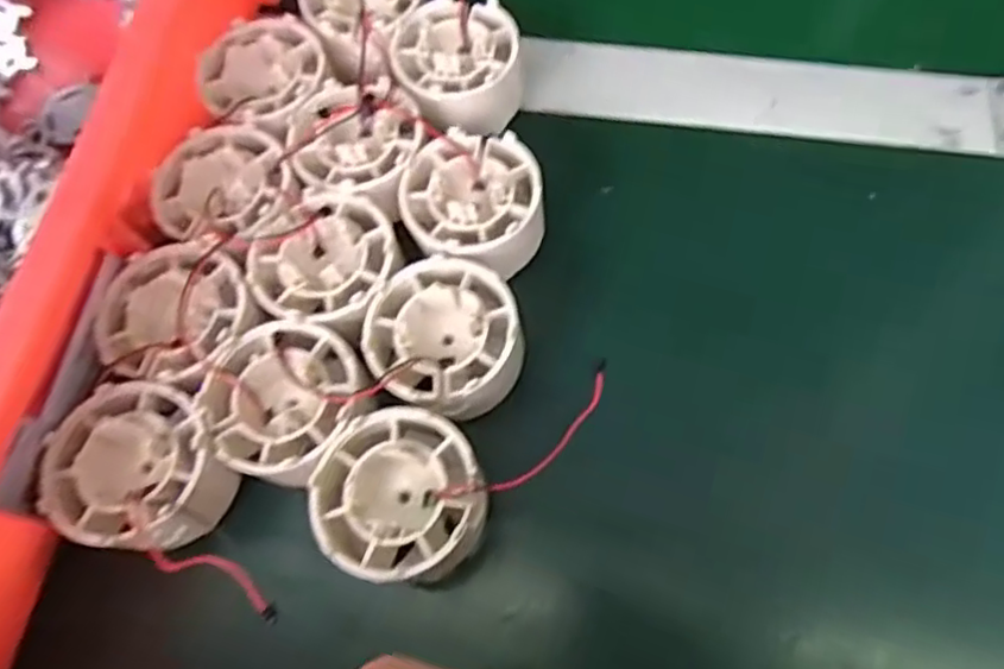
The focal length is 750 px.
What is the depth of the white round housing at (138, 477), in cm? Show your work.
Edges: (37, 478), (242, 478)
Physical size ≈ 6.9 cm
Size in pixels = 242 − 37 = 205 px
Depth = focal length × physical size ÷ size in pixels = 750 × 6.9 ÷ 205 = 25.2 cm
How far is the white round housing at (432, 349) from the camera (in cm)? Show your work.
Edges: (359, 342), (524, 342)
Physical size ≈ 5.9 cm
Size in pixels = 524 − 359 = 165 px
Depth = focal length × physical size ÷ size in pixels = 750 × 5.9 ÷ 165 = 26.8 cm
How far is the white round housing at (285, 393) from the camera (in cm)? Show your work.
Edges: (336, 333), (227, 466)
Physical size ≈ 5.9 cm
Size in pixels = √((336 − 227)² + (466 − 333)²) = 172 px
Depth = focal length × physical size ÷ size in pixels = 750 × 5.9 ÷ 172 = 25.7 cm
